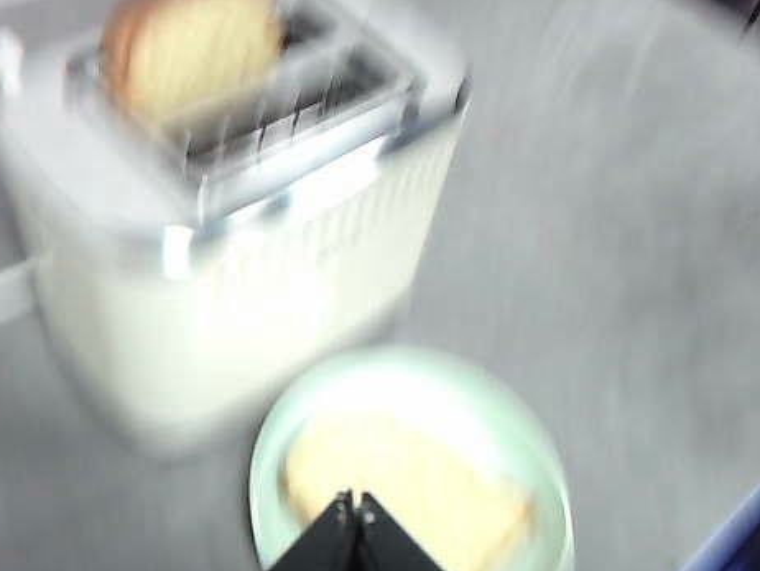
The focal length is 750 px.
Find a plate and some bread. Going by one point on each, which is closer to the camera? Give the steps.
Plate: pixel (435, 390), depth ≈ 52.8 cm
Bread: pixel (198, 35), depth ≈ 40.0 cm
Compare the depths: 40.0 < 52.8
Answer: bread
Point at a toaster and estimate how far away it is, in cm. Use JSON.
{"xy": [213, 249], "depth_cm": 35.4}
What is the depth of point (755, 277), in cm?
65.7
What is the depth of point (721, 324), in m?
0.617
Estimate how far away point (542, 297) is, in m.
0.606
